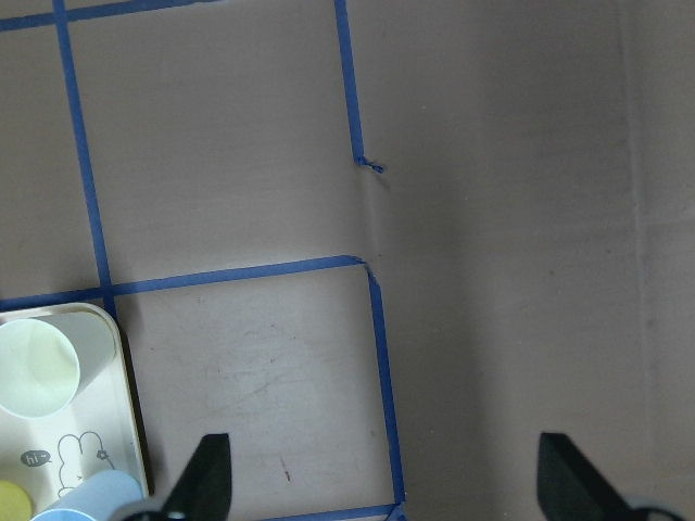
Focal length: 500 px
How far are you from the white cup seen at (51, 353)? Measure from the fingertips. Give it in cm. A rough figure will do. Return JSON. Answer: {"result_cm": 41}
